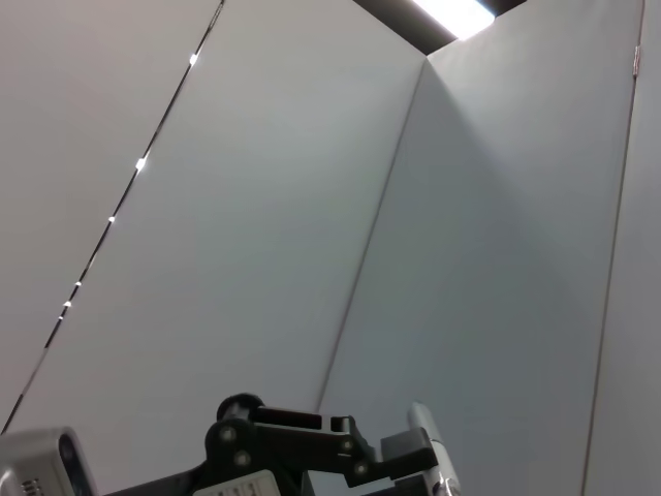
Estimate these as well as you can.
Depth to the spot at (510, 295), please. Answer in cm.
About 70.0 cm
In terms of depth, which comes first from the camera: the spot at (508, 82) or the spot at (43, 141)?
The spot at (43, 141)
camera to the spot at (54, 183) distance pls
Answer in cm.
About 72.2 cm
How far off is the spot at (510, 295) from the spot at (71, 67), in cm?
About 57.7 cm
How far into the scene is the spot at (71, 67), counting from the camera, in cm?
About 75.1 cm
